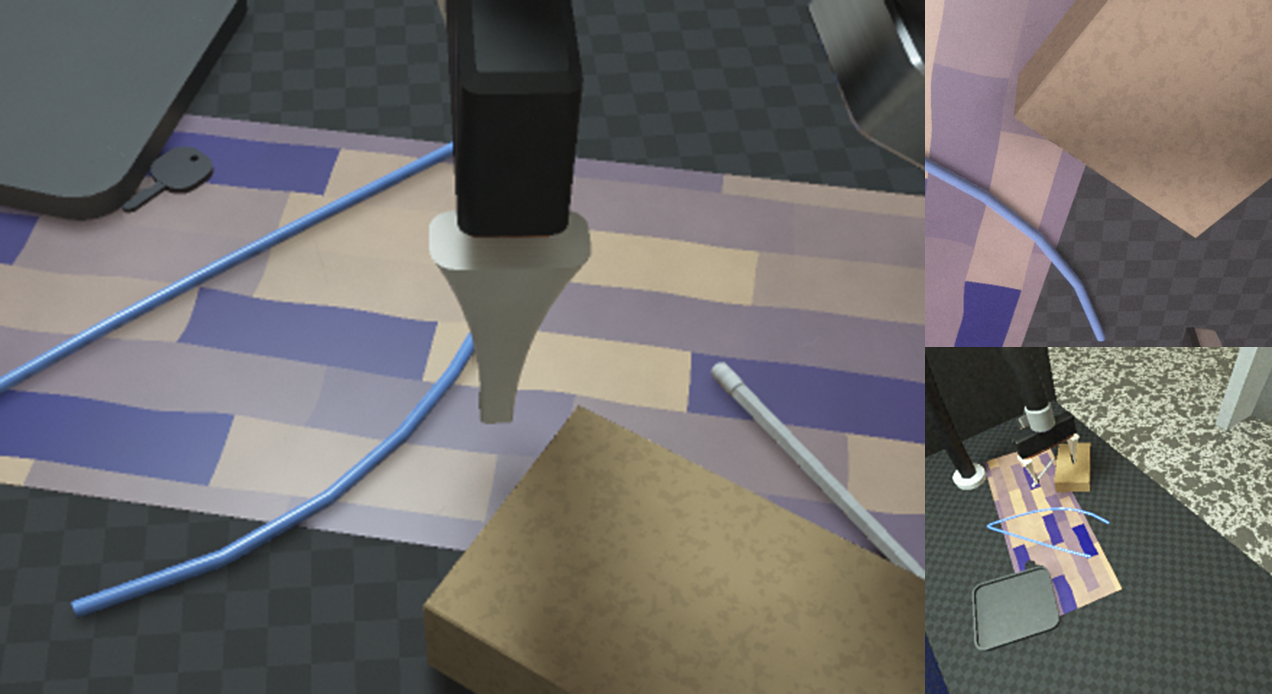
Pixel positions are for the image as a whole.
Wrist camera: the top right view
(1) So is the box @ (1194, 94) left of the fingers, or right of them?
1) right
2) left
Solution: 1
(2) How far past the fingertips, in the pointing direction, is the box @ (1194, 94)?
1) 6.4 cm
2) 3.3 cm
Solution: 1
